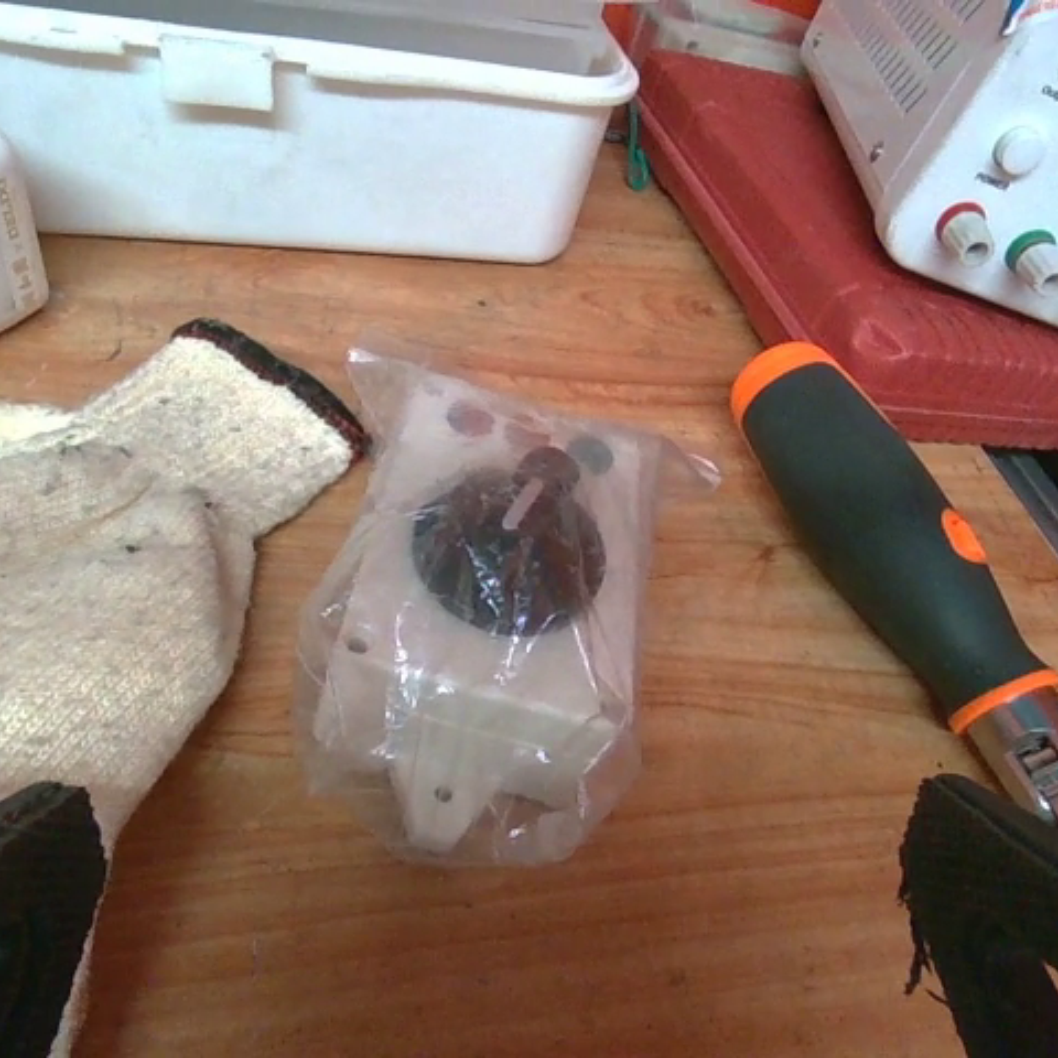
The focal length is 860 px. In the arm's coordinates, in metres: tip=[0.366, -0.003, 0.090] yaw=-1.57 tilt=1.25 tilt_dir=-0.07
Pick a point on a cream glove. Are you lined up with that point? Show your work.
Cream glove: pixel (23, 578)
Going straight down, the gripper lands at: (421, 1014)
Error right in the image ~ -0.089 m
Error up in the image ~ 0.068 m
Image right, in the arm's axes = (cos(yaw), sin(yaw)) = (cos(-1.57), sin(-1.57)) = (0.001, -1.000)
Image up, in the arm's axes = (-sin(yaw), cos(yaw)) = (1.000, 0.001)
Move = error right * image right + error up * image up = -0.089 * (0.001, -1.000) + 0.068 * (1.000, 0.001) = (0.068, 0.089) m
Target = tip + move = (0.366, -0.003) + (0.068, 0.089) = (0.434, 0.086) m
Distance to move = sqrt(0.068**2 + 0.089**2) = 0.112 m
Lined up (within 0.02 m)? 0.112 >= 0.02, so no
